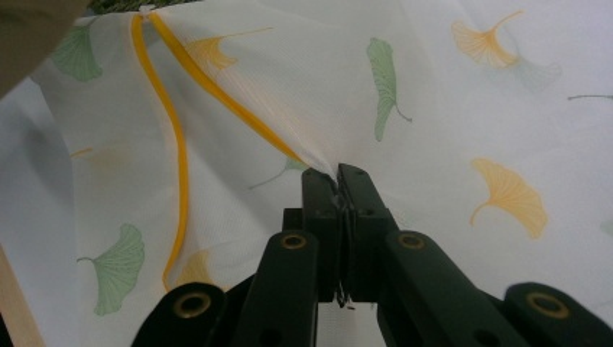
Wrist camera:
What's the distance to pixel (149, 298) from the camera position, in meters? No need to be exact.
0.20 m

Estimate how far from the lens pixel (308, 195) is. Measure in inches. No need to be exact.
4 in

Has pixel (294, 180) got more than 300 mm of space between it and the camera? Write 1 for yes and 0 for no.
0

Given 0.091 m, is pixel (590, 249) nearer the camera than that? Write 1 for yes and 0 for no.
0

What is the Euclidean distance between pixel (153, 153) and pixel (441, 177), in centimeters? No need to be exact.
21 cm

